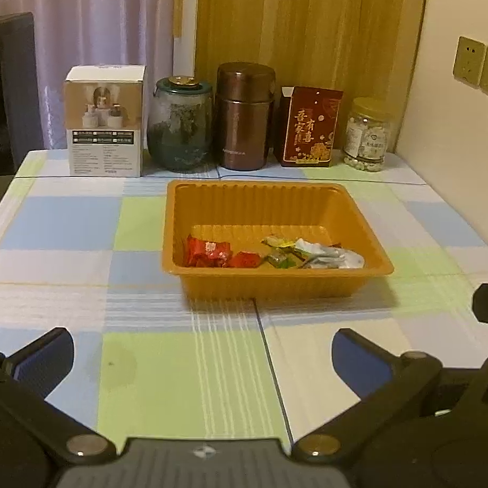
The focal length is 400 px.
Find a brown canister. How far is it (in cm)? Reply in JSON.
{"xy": [245, 84], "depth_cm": 67.3}
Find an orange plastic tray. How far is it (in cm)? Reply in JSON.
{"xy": [239, 214], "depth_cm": 59.7}
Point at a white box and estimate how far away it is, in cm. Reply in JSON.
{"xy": [103, 96], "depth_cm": 61.9}
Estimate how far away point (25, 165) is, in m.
0.730
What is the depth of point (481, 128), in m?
0.592
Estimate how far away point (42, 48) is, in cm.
137.9
